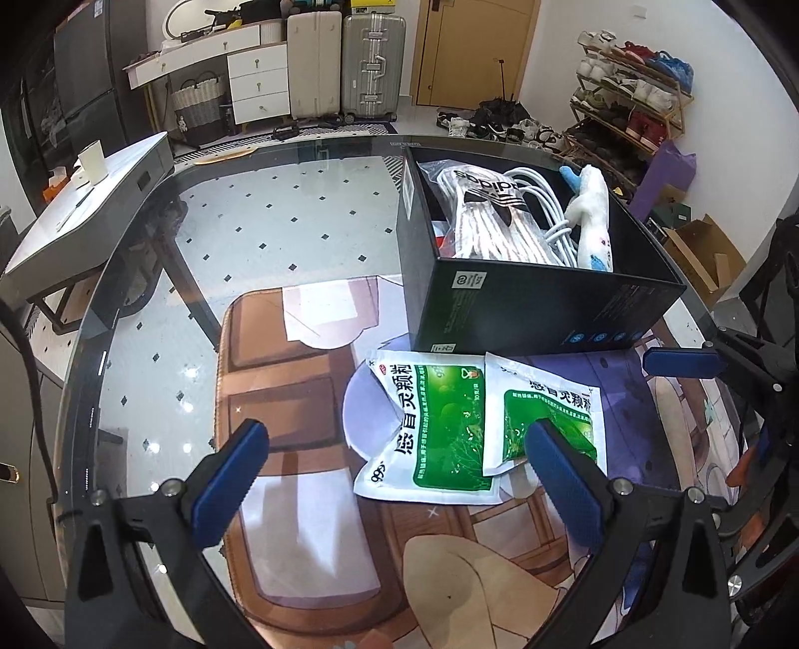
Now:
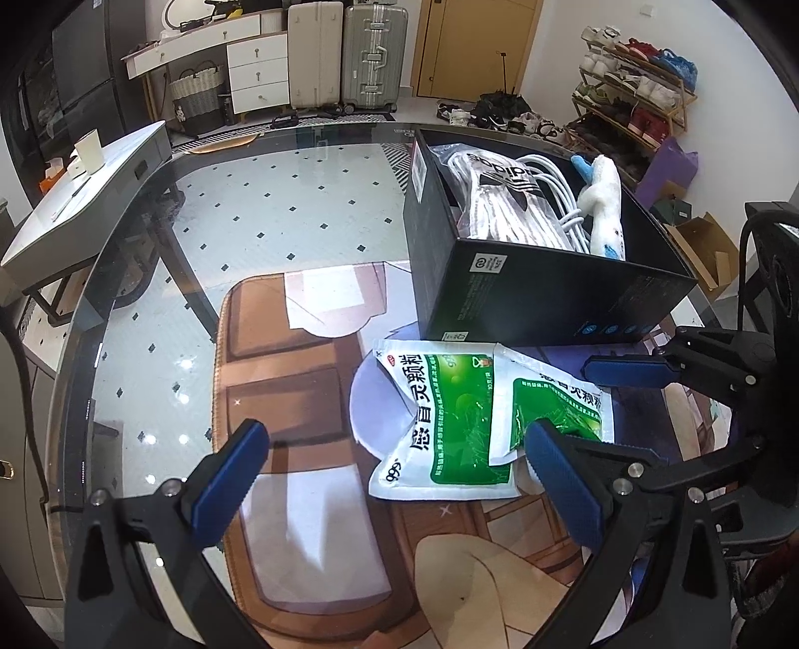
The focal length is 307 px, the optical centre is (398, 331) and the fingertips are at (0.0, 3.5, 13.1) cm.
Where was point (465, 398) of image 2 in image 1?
[451, 407]
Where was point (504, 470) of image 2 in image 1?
[489, 478]
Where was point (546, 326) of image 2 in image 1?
[534, 336]
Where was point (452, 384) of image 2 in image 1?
[439, 393]
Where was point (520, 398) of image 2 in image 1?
[510, 409]
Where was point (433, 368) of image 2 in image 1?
[422, 377]
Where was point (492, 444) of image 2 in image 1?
[485, 453]
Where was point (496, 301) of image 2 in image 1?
[481, 314]
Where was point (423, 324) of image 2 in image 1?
[413, 336]
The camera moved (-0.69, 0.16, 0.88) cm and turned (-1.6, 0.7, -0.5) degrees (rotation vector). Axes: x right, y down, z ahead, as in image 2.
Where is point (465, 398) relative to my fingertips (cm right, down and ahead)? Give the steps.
In image 1: (451, 407)
Lens distortion: small
Corrected for the turn = (451, 407) rotated by (1.6, -0.7, 0.5) degrees = (446, 398)
Parallax in x = 446 - 465 = -19 px
Pixels from centre = 446 - 398 = 48 px
Depth = (focal length · move right - pixels from centre · move ahead) / parallax = (307 · (-0.69) - 48 · 0.88) / (-19) = (-211.83 - 42.24) / (-19) = -254.07 / (-19) = 13.4 cm
Right of the camera = (x - centre x) · depth / focal length = (465 - 398) · 13.4 / 307 = 2.9 cm
Down from the camera = (y - centre y) · depth / focal length = (398 - 331) · 13.4 / 307 = 2.9 cm
From the fingertips = (right, down, depth) - fingertips = (2.9, 2.9, 13.4) - (0.0, 3.5, 13.1) = (2.9, -0.6, 0.3) cm
Would closing now pinch that exact spot? maybe
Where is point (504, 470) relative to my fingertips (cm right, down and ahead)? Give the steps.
In image 1: (489, 478)
Lens distortion: too large to triangulate
Estimated depth ≈ 12.1 cm
Right of the camera ≈ 4.7 cm
Down from the camera ≈ 6.1 cm
From the fingertips = (right, down, depth) - fingertips = (4.7, 6.1, 12.1) - (0.0, 3.5, 13.1) = (4.7, 2.6, -1.0) cm
Would closing now pinch that exact spot? no
